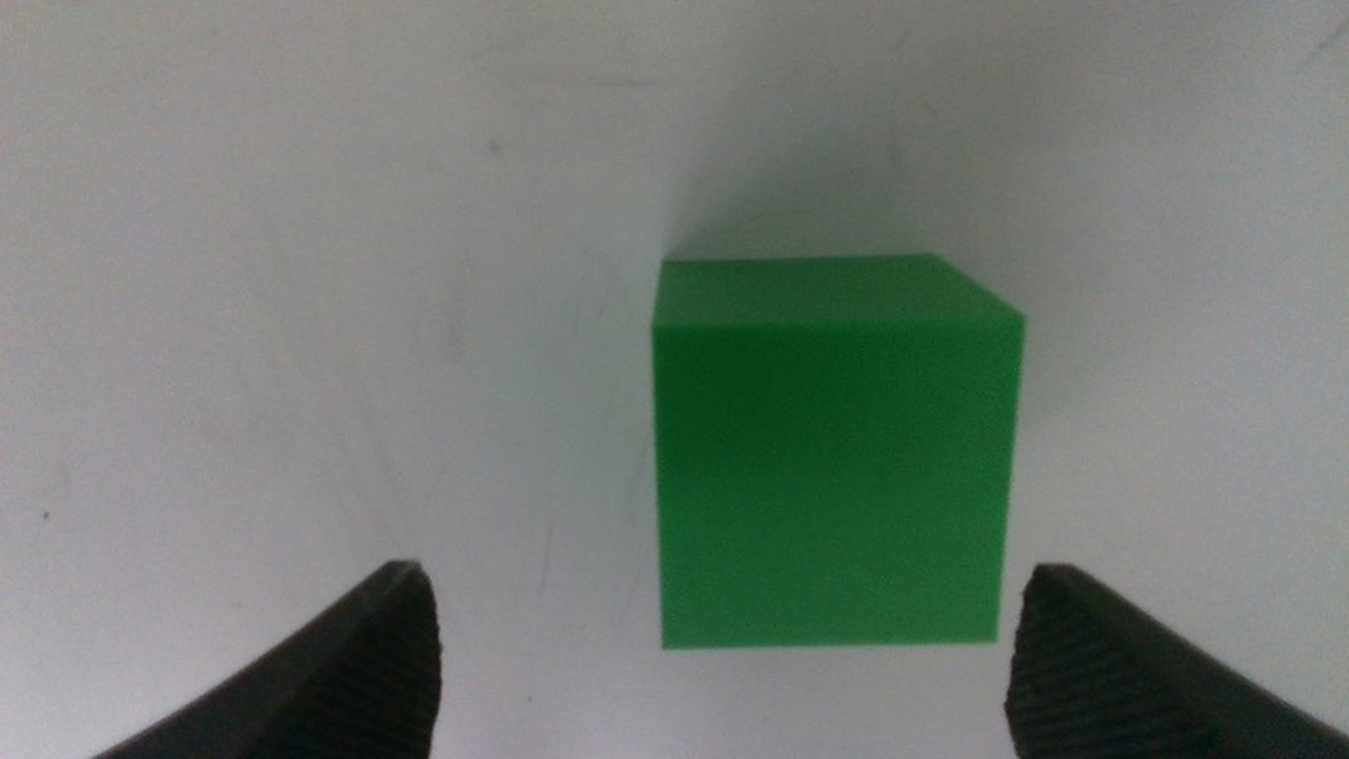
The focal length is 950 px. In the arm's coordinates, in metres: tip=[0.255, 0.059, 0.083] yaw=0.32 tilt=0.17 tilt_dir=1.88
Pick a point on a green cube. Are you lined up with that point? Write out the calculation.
Green cube: pixel (831, 452)
Going straight down, the gripper lands at: (713, 583)
Error right in the picture ≈ 0.016 m
Error up in the picture ≈ 0.020 m
Picture right, in the arm's axes = (cos(yaw), sin(yaw)) = (cos(0.32), sin(0.32)) = (0.949, 0.315)
Picture up, in the arm's axes = (-sin(yaw), cos(yaw)) = (-0.315, 0.949)
Move = error right × picture right + error up × picture up = 0.016 × (0.949, 0.315) + 0.020 × (-0.315, 0.949) = (0.009, 0.024) m
Goal = tip + move = (0.255, 0.059) + (0.009, 0.024) = (0.264, 0.083) m
Distance to move = √(0.009² + 0.024²) = 0.026 m
Lined up (within 0.02 m)? 0.026 ≥ 0.02, so no
